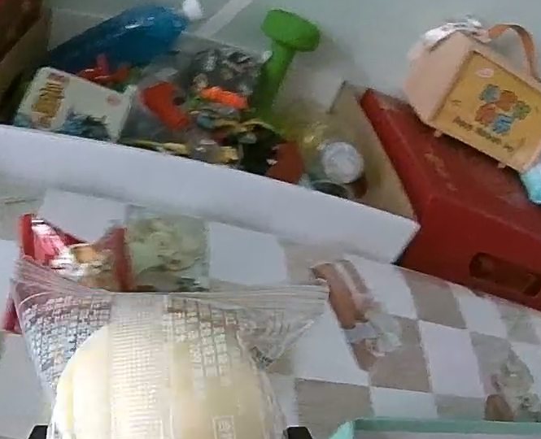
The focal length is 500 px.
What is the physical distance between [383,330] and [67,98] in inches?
14.06

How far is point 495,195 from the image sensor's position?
603 mm

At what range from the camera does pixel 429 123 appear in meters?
0.634

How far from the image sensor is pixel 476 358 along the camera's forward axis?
406 millimetres

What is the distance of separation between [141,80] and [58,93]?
11.8 centimetres

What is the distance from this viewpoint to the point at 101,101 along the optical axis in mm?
472

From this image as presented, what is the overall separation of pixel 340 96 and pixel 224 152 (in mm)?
256

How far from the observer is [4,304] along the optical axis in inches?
10.41

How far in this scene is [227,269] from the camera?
353 mm

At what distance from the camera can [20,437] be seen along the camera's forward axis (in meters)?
0.215

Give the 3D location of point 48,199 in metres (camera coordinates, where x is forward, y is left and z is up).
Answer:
(0.337, 0.158, 0.018)

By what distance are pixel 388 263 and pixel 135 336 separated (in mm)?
404

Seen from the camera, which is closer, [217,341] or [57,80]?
[217,341]

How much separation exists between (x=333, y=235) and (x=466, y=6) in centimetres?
43.3

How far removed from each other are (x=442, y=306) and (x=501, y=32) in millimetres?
415

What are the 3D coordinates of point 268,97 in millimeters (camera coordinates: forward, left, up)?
(645, -2, 159)

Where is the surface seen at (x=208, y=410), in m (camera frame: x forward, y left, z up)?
(0.094, 0.012, -0.038)

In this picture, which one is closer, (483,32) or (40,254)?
(40,254)

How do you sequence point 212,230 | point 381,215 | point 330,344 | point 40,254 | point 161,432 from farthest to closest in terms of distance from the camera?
point 381,215 → point 212,230 → point 330,344 → point 40,254 → point 161,432

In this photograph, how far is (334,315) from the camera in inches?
14.53

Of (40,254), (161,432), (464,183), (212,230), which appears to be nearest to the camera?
(161,432)

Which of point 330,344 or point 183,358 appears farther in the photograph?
point 330,344

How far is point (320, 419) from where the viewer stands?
30.3cm
